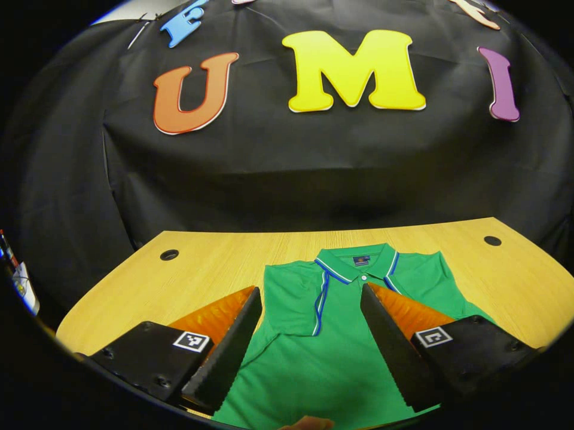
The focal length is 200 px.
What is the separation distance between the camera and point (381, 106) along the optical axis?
0.304m

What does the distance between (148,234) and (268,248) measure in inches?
19.37

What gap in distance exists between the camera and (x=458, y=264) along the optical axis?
0.824 ft

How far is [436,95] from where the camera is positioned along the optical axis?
0.257 metres

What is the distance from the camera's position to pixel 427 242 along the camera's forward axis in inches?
13.93

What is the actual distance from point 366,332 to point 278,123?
1.489 feet

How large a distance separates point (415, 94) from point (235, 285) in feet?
1.924

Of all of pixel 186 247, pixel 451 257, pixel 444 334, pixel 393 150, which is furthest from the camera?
pixel 186 247

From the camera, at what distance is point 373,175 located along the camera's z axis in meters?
0.392

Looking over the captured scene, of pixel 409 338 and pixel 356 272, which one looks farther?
pixel 356 272

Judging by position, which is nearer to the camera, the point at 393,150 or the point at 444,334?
the point at 444,334

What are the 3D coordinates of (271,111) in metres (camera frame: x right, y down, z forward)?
(-0.042, -0.257, 0.366)

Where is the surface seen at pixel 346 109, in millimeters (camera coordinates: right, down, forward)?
(121, -262, 343)

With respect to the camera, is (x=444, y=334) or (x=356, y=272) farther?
(x=356, y=272)

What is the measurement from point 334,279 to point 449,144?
45.1 centimetres

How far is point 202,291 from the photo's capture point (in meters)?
0.293

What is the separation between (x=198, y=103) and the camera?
0.388 meters

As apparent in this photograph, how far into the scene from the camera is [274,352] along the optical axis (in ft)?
0.573

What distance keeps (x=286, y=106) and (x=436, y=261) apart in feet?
1.591

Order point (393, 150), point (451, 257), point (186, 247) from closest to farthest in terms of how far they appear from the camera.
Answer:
point (451, 257), point (393, 150), point (186, 247)

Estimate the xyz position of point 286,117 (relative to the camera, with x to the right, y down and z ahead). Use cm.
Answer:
(-0.8, -23.9, 36.8)

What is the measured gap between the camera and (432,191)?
1.244 ft

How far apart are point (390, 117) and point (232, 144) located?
36.3 centimetres
